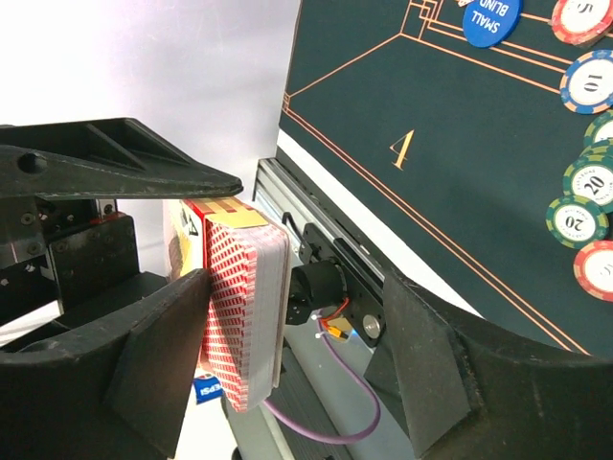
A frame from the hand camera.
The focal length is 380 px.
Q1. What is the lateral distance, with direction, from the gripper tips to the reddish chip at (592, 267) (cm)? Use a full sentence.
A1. Laterally, the reddish chip at (592, 267) lies away from the gripper tips by 19.5 centimeters right.

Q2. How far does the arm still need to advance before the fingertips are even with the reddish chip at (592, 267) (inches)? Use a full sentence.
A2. Projected onto the approach axis, the distance from the fingertips to the reddish chip at (592, 267) comes to 2.3 inches.

